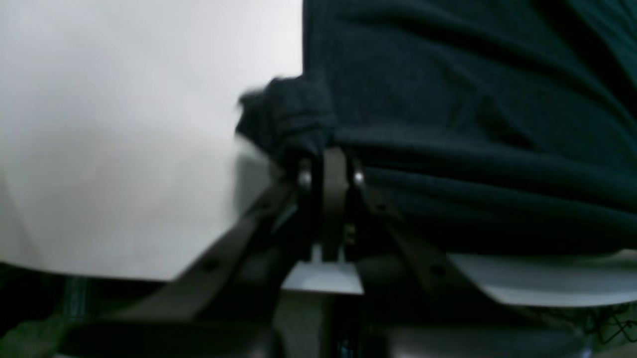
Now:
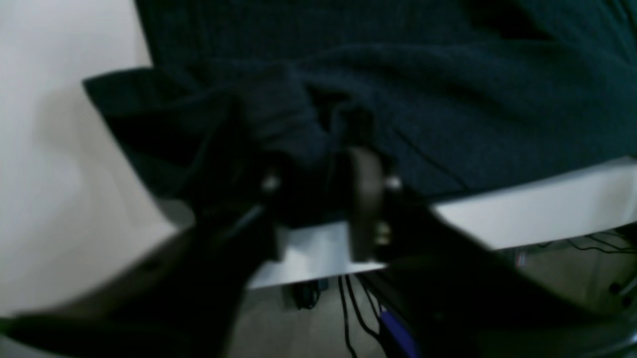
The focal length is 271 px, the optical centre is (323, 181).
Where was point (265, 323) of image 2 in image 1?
out of view
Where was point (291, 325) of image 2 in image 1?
out of view
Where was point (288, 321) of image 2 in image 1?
out of view
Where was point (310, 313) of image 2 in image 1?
out of view
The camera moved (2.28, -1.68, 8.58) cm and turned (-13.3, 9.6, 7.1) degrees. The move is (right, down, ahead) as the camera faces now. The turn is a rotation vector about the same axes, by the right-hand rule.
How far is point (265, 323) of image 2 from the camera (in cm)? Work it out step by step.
In image 1: out of view, so can't triangulate
Depth by eye ~ 95.1 cm
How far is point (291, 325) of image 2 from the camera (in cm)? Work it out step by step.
In image 1: out of view, so can't triangulate
Depth by eye ~ 97.7 cm
